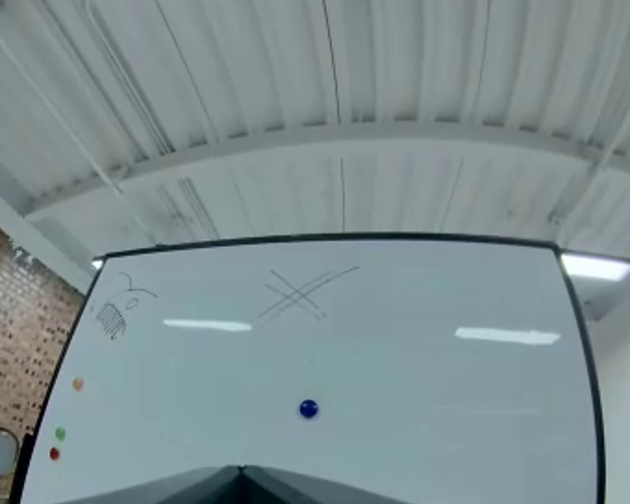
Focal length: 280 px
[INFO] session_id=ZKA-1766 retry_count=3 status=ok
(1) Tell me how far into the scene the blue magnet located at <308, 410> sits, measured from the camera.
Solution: 15.9 inches
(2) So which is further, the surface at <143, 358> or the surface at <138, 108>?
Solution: the surface at <138, 108>
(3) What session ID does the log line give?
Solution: ZKA-1766
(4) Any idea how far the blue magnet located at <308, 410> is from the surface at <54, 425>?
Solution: 23.7 inches
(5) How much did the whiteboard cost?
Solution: I can't tell the whiteboard's price from the photo.
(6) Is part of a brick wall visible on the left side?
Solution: Yes, part of a brick wall can be seen on the left.
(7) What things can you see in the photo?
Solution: There is a whiteboard with marker drawings and round coloured magnets, a white ribbed ceiling with beams, a light, a brick wall, and a dark shape at the bottom edge.
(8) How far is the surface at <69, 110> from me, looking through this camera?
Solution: 56.1 inches
